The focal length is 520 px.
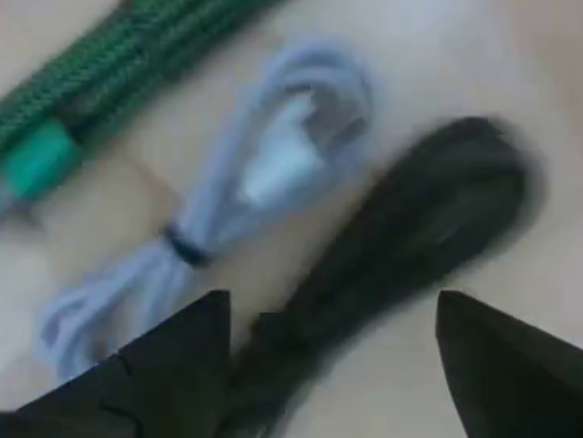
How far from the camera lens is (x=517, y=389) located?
3.04 inches

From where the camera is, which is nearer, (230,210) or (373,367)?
(230,210)

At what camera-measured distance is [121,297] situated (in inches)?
4.70

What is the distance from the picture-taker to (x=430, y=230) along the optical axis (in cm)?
10.9

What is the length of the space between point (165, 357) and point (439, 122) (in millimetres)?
83

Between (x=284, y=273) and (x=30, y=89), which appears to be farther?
(x=284, y=273)

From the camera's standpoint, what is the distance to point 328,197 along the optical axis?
0.12 m

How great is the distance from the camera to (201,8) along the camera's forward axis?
0.360 ft

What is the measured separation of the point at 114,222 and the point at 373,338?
0.07 metres

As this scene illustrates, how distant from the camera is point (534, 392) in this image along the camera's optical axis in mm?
73

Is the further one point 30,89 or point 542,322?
point 542,322

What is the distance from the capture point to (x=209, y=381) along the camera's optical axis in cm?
8.8

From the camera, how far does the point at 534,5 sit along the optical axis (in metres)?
0.12

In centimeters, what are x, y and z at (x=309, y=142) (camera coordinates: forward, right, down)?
(11.0, 0.4, -1.6)

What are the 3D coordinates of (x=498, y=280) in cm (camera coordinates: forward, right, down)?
(12.8, 5.1, 1.5)

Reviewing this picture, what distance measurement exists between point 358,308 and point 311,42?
0.06 meters

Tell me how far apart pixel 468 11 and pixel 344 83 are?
0.03 m

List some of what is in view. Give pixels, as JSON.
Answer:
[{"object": "white cable", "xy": [230, 194]}, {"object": "green braided cable", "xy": [95, 83]}, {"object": "black cable", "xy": [404, 242]}]
